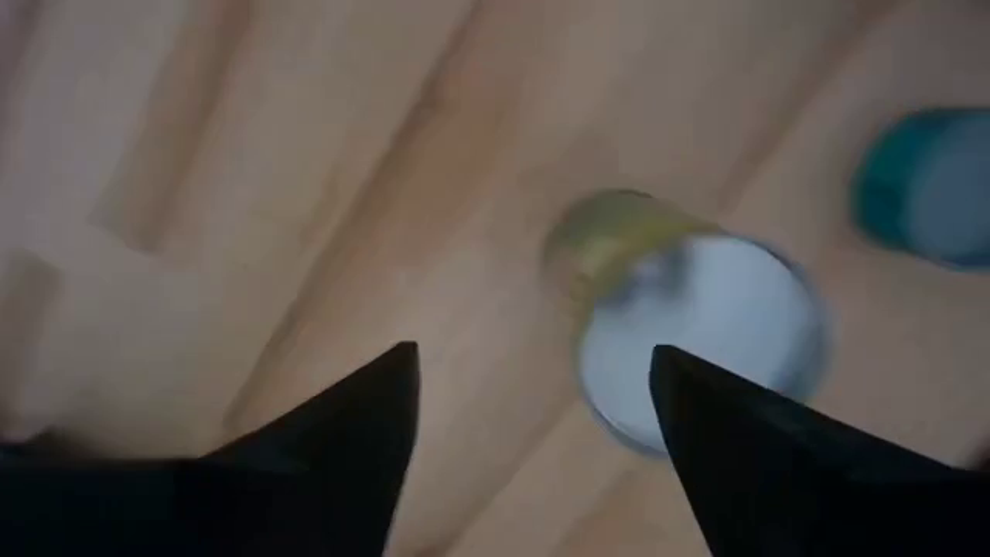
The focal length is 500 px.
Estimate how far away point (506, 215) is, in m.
0.223
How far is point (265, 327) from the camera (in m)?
0.237
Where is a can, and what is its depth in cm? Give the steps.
Position in the image: (661, 280)
Endpoints: (574, 347), (786, 261)
Apparent span = √((786 - 574)² + (347 - 261)²) = 229 px
Actual span ≈ 6.0 cm
Depth = focal length × actual span / apparent span = 500 × 6.0 / 229 = 13.1 cm
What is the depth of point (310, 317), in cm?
23.6
